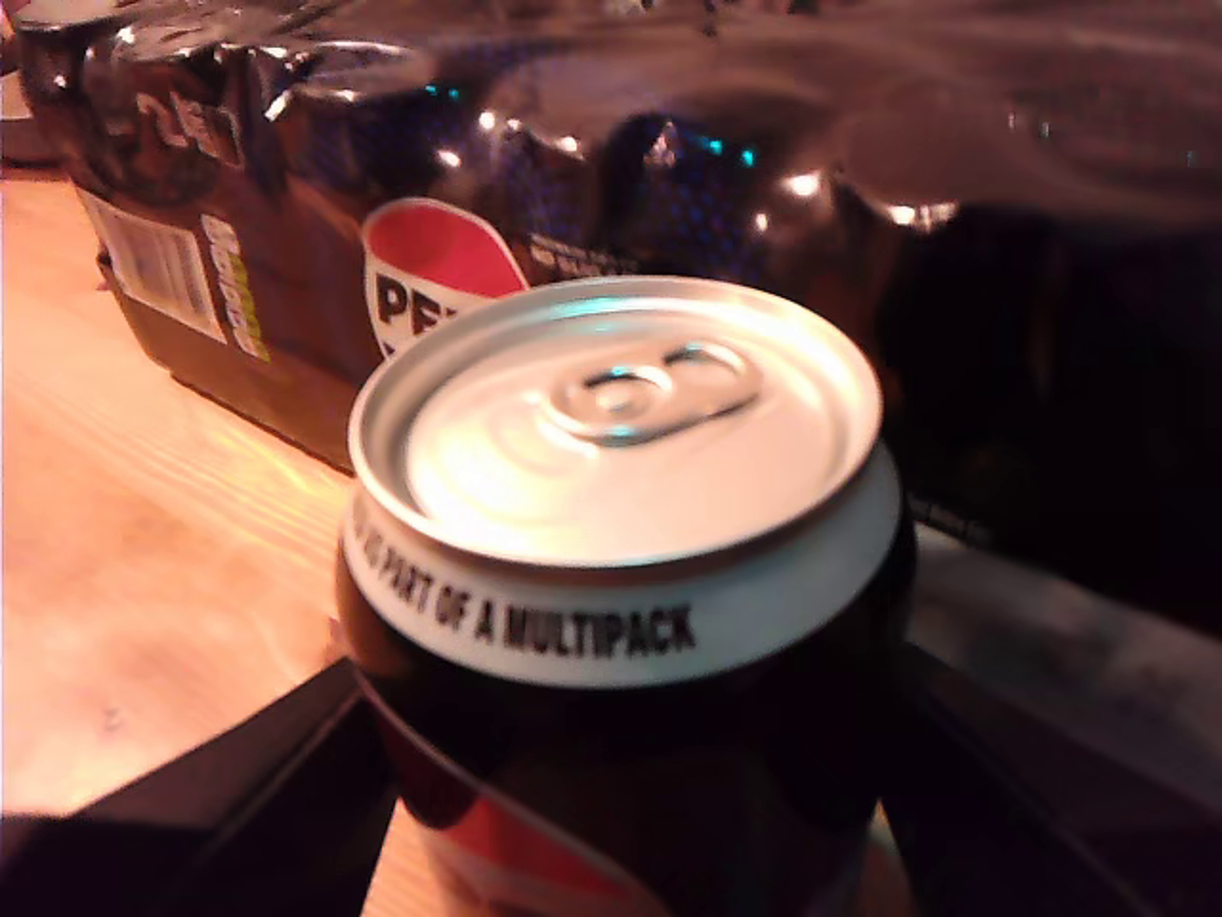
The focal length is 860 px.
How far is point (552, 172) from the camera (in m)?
0.149
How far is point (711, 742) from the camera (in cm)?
7.3
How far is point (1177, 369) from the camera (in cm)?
10.1
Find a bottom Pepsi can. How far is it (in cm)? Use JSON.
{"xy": [625, 545], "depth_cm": 7.2}
